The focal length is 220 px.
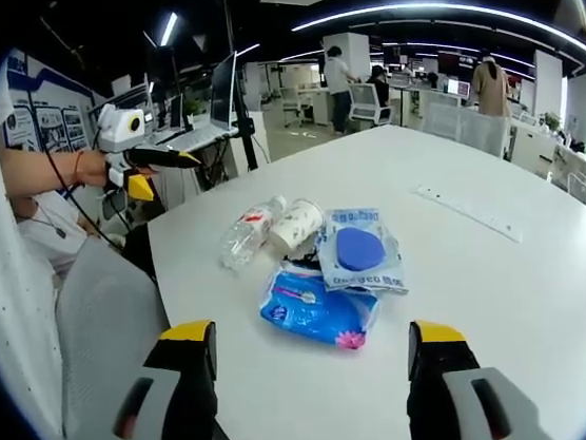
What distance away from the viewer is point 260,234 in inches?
15.08

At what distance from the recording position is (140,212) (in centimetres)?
183.2

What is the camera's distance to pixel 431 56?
10.999ft

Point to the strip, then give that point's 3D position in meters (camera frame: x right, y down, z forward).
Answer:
(467, 212), at (0.390, -0.019, 0.387)

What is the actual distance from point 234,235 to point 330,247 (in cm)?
16.0

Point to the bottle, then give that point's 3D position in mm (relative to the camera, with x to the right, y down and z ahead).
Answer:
(249,231), at (-74, 19, 371)

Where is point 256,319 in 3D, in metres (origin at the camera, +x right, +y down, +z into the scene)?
(-0.051, 0.135, 0.281)

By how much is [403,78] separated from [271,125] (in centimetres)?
295.9

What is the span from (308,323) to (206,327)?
16.5 centimetres

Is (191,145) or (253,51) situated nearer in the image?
(191,145)

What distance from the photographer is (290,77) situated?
474.5 centimetres

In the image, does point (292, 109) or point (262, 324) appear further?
point (292, 109)

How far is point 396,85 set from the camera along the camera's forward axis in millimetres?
2724

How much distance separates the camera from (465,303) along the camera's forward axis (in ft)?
0.759

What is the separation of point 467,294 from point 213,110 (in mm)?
938

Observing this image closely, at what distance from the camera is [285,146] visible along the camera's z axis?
3.383 m

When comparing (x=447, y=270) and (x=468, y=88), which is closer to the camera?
(x=447, y=270)

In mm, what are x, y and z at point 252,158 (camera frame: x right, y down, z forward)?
(-158, -236, 831)

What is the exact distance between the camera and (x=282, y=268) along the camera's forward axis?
0.318 m
